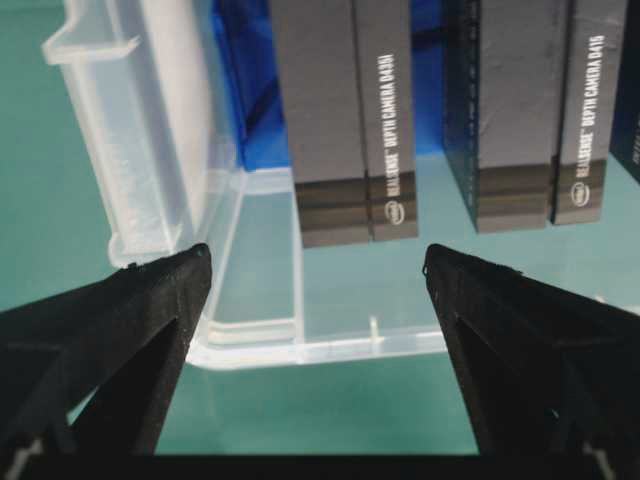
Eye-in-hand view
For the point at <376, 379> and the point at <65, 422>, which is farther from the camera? the point at <376, 379>
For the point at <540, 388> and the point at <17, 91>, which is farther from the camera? the point at <17, 91>
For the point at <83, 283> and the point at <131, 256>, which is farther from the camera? the point at <83, 283>
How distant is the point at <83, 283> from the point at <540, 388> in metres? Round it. about 0.38 meters
